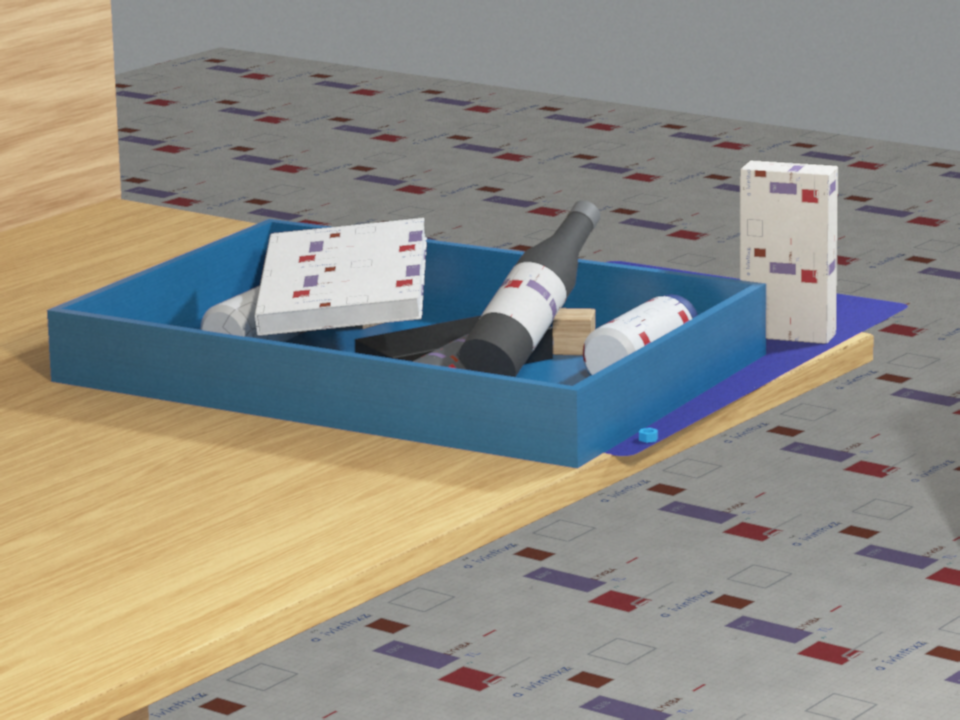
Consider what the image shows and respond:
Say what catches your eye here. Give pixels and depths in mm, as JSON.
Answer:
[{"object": "cube", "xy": [572, 330], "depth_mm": 3356}, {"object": "bottle", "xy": [529, 298], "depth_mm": 3200}]

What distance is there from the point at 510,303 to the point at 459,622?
2086 mm

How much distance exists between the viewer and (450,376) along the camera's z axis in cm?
307.7

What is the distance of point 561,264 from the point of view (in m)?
3.237

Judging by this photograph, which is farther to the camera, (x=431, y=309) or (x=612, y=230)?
(x=612, y=230)

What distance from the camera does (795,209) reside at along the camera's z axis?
336.5cm

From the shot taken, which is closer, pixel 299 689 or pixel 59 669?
pixel 59 669

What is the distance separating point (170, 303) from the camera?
11.387 ft

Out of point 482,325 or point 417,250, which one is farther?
point 417,250

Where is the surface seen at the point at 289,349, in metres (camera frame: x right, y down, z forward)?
(-0.182, -0.010, 3.163)

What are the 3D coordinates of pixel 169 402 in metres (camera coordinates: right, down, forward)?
(-0.304, 0.042, 3.251)

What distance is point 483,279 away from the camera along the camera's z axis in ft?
11.481

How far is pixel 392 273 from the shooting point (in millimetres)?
3345

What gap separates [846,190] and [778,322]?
4471mm

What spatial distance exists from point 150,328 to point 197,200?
4.649 m

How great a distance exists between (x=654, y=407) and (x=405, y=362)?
24.5 cm

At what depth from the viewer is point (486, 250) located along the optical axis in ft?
11.443

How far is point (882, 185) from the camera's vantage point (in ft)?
25.810
